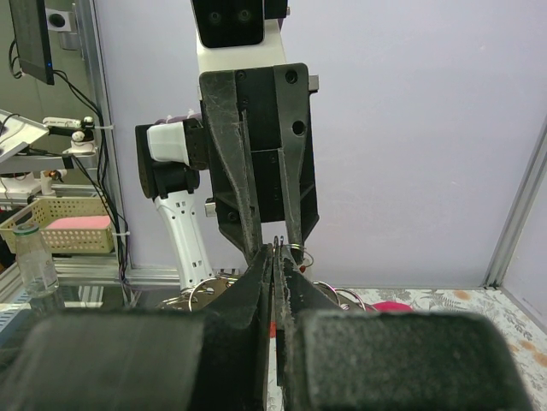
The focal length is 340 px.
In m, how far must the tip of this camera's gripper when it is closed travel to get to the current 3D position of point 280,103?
0.093

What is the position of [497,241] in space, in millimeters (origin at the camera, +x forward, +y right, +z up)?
(909, 608, -89)

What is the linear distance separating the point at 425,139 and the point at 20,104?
245.4 centimetres

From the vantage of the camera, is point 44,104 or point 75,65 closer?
point 75,65

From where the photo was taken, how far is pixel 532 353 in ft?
2.291

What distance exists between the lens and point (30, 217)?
102.0cm

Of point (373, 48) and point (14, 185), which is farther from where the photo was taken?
point (14, 185)

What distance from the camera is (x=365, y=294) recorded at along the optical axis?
84.9 centimetres

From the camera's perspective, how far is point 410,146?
78.9 centimetres

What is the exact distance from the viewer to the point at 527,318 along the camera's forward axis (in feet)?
2.616

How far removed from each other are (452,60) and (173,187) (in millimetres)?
639

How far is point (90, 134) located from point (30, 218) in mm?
814

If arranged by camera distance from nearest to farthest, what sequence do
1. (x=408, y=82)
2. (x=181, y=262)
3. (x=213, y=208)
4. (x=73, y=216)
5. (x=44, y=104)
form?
(x=213, y=208) < (x=181, y=262) < (x=408, y=82) < (x=73, y=216) < (x=44, y=104)

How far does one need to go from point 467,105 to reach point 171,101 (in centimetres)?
66.3

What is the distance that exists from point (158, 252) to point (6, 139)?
0.421 m

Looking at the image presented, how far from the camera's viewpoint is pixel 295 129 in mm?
199

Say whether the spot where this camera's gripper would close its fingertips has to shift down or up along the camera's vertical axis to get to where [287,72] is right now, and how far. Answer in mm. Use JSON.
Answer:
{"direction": "up", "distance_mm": 100}

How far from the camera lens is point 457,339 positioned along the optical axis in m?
0.032

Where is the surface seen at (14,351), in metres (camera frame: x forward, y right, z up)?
(0.622, -0.493, -0.267)

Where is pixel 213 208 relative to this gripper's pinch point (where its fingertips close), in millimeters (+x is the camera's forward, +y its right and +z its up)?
(87, -44, 19)

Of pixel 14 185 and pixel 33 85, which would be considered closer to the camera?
pixel 14 185

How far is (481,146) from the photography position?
79.6 cm

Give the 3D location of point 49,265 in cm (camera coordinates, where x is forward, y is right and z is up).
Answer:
(75.6, -51.7, -12.9)

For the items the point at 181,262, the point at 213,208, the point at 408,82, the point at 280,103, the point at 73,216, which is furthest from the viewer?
the point at 73,216

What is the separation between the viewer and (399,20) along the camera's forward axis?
67.7 centimetres

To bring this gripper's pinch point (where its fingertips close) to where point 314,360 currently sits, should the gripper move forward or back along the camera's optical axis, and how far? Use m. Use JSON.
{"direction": "back", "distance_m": 0.117}

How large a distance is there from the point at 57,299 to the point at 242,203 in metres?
0.811
